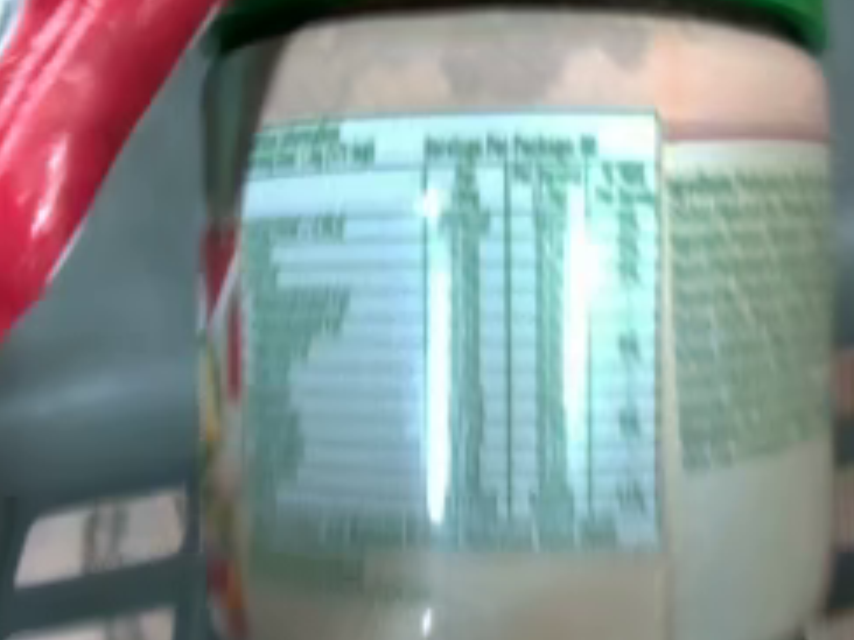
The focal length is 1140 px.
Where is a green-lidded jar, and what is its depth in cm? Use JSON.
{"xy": [516, 372], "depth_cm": 8.7}
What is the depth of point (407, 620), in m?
0.088
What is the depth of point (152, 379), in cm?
17.8
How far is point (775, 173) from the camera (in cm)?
9.8
